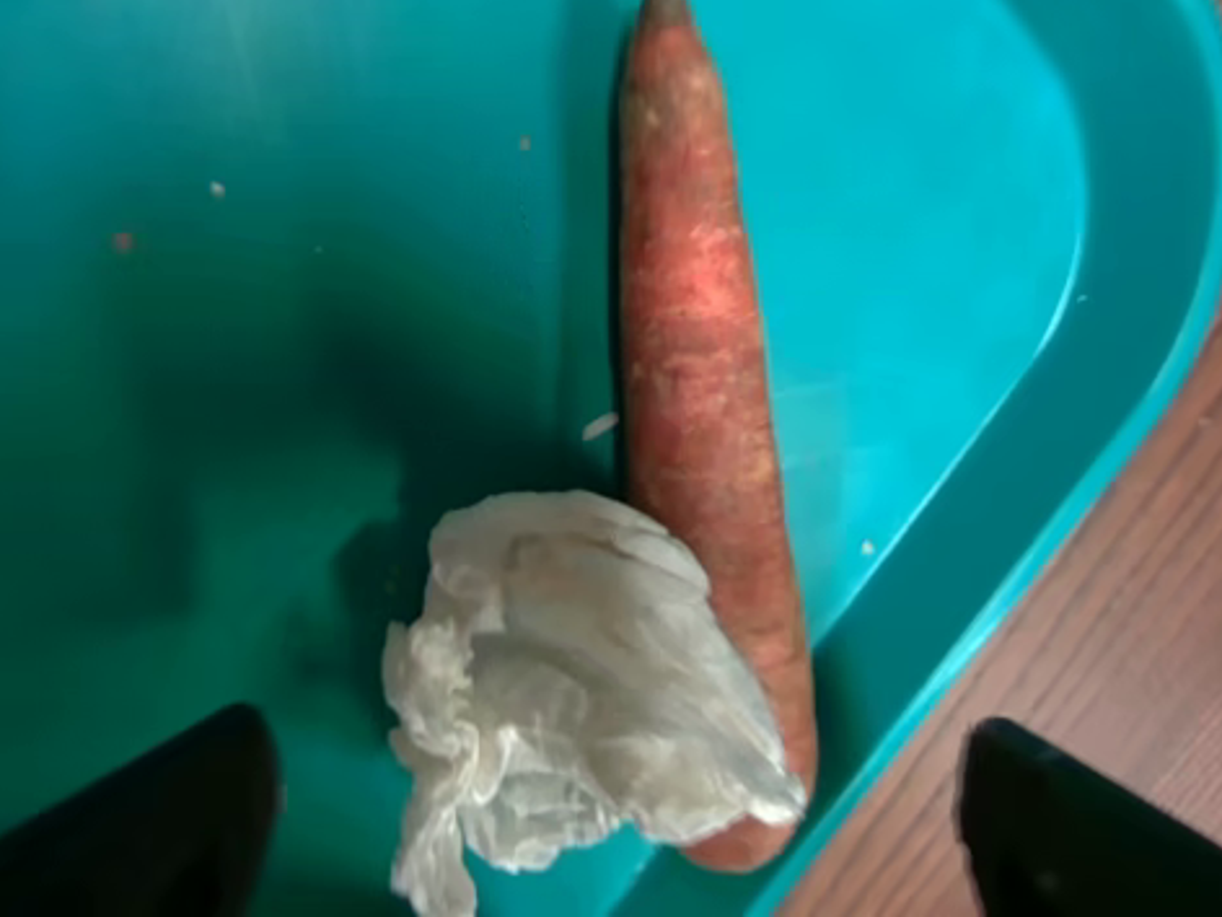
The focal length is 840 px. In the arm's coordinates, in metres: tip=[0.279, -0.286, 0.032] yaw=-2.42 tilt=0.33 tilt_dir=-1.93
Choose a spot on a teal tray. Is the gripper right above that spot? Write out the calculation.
Teal tray: at (200, 286)
Spot straight below the gripper: (602, 727)
Gap right in the picture ≈ -0.042 m
Gap up in the picture ≈ 0.049 m
Picture right, in the arm's axes = (cos(yaw), sin(yaw)) = (cos(-2.42), sin(-2.42)) = (-0.751, -0.661)
Picture up, in the arm's axes = (-sin(yaw), cos(yaw)) = (0.661, -0.751)
Move = gap right * picture right + gap up * picture up = -0.042 * (-0.751, -0.661) + 0.049 * (0.661, -0.751) = (0.064, -0.009) m
Target = tip + move = (0.279, -0.286) + (0.064, -0.009) = (0.343, -0.295) m
Distance to move = sqrt(0.064^2 + (-0.009)^2) = 0.065 m
Lined up (within 0.02 m)? 0.065 >= 0.02, so no
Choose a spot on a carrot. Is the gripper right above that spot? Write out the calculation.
Carrot: at (689, 319)
Spot straight below the gripper: (602, 727)
Gap right in the picture ≈ 0.016 m
Gap up in the picture ≈ 0.045 m
Picture right, in the arm's axes = (cos(yaw), sin(yaw)) = (cos(-2.42), sin(-2.42)) = (-0.751, -0.661)
Picture up, in the arm's axes = (-sin(yaw), cos(yaw)) = (0.661, -0.751)
Move = gap right * picture right + gap up * picture up = 0.016 * (-0.751, -0.661) + 0.045 * (0.661, -0.751) = (0.018, -0.044) m
Target = tip + move = (0.279, -0.286) + (0.018, -0.044) = (0.297, -0.330) m
Distance to move = sqrt(0.018^2 + (-0.044)^2) = 0.048 m
Lined up (within 0.02 m)? 0.048 >= 0.02, so no
